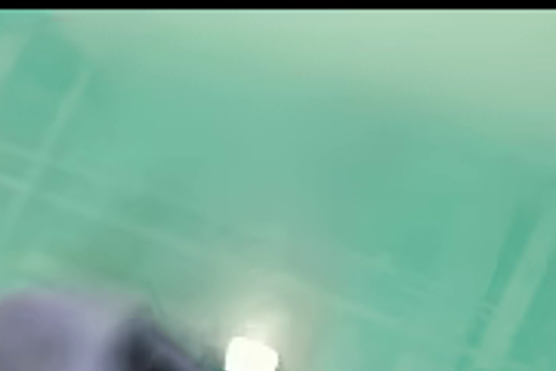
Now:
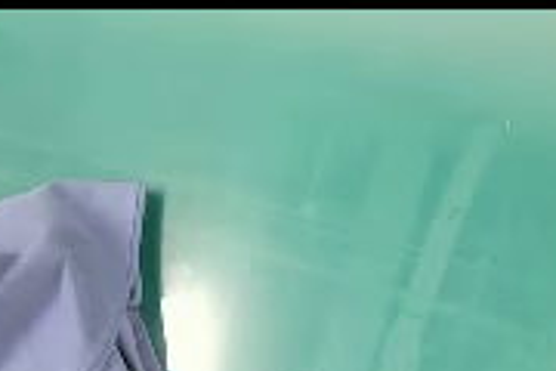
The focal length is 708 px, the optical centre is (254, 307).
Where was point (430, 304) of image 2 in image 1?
[500, 363]
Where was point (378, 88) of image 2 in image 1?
[460, 152]
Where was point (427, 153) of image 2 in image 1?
[505, 217]
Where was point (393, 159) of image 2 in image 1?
[471, 220]
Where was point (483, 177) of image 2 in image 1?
out of view
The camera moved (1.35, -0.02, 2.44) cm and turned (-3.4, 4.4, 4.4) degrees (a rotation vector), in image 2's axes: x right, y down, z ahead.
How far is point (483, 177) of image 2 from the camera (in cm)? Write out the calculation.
In image 1: out of view, so can't triangulate
Estimated depth ≈ 48.0 cm
